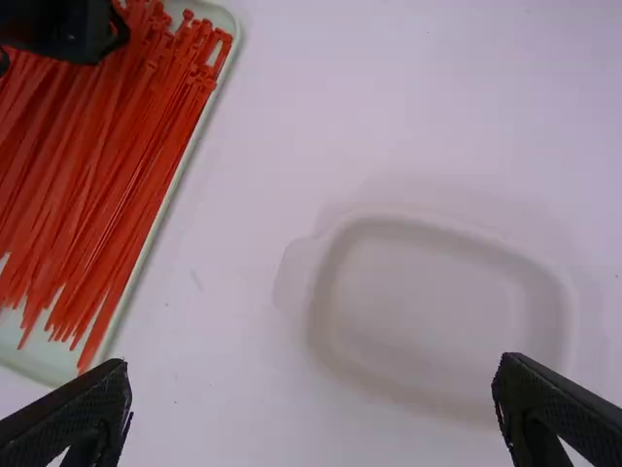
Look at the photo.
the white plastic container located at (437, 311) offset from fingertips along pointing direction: 0.184 m
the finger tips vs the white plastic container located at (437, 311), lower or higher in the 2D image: lower
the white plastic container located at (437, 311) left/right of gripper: right
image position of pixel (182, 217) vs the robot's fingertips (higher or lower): higher
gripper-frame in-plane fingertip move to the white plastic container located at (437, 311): right 0.101 m; down 0.117 m
